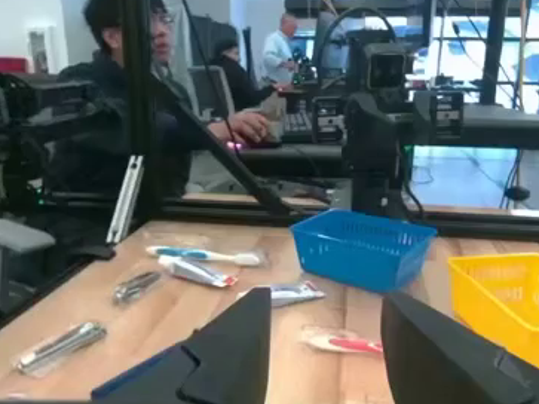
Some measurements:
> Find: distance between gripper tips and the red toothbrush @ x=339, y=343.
0.347 m
